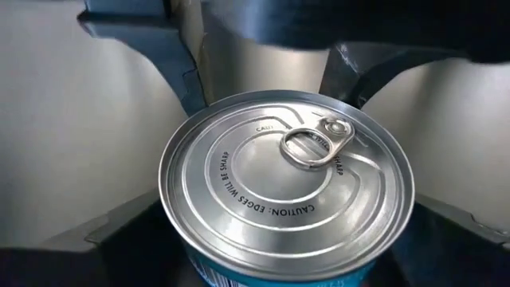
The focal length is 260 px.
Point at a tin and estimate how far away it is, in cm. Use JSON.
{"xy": [287, 200], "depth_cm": 8.5}
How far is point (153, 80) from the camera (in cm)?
23.4
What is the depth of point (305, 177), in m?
0.090
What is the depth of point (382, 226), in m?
0.078
